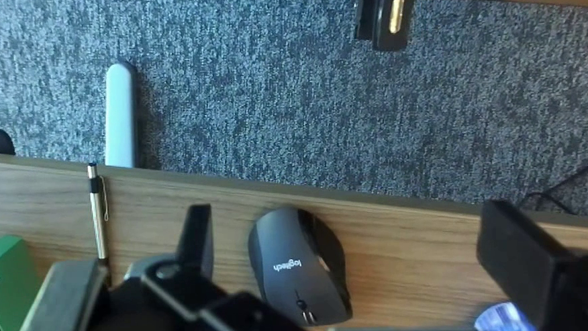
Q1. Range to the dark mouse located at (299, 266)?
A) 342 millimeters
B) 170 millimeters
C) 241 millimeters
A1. A) 342 millimeters

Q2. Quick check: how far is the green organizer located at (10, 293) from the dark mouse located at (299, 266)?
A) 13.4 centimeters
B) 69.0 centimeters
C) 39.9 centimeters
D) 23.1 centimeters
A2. D) 23.1 centimeters

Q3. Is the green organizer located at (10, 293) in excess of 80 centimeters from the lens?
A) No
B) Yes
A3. A) No

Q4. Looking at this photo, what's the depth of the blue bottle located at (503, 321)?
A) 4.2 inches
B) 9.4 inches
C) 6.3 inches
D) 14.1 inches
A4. D) 14.1 inches

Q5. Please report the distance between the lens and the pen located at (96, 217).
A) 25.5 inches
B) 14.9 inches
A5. B) 14.9 inches

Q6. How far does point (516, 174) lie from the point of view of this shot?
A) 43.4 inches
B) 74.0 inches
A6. A) 43.4 inches

